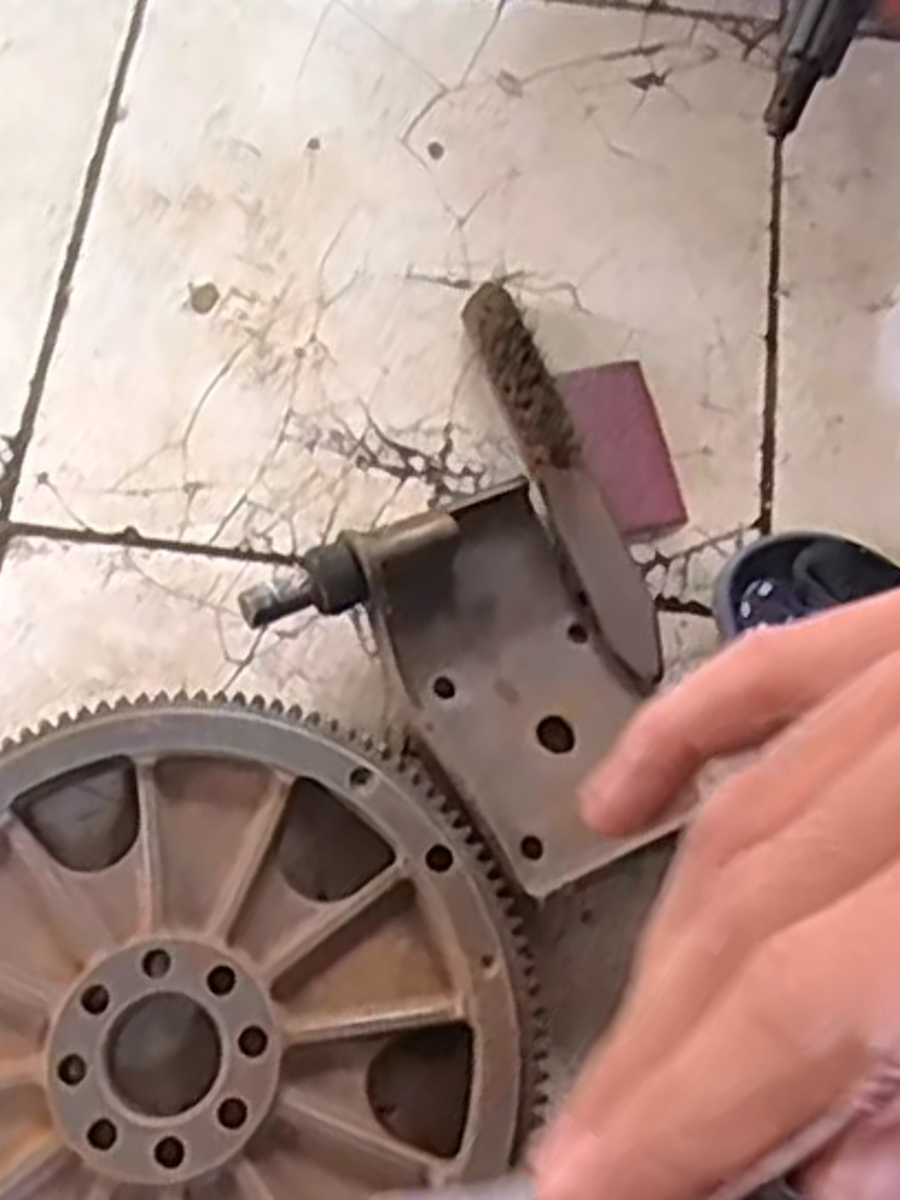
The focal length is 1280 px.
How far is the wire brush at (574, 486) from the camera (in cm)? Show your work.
Edges: (478, 288), (656, 686)
Actual span parallel to the image plane: about 23.1 cm
Apparent span = sqrt((656 - 478)^2 + (686 - 288)^2) = 436 px
Depth = focal length * actual span / apparent span = 1280 * 23.1 / 436 = 67.8 cm
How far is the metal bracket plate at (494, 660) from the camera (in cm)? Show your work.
Edges: (403, 518), (584, 875)
Actual span parallel to the image plane: about 19.8 cm
Apparent span = sqrt((584 - 403)^2 + (875 - 518)^2) = 400 px
Depth = focal length * actual span / apparent span = 1280 * 19.8 / 400 = 63.4 cm
